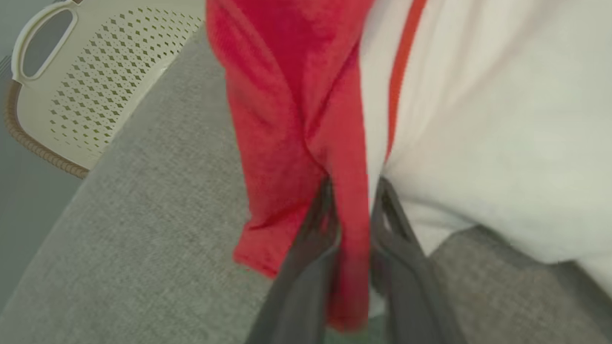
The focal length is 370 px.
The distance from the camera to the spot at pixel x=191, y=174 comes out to fourteen centimetres.
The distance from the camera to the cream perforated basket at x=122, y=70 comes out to fifty-four centimetres.
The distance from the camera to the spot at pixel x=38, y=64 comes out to forty-five centimetres.
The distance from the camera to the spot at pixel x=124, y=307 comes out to thirteen centimetres.
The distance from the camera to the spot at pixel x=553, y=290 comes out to nine centimetres.
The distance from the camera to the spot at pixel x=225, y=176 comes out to thirteen centimetres.
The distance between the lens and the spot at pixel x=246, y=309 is eleven centimetres.
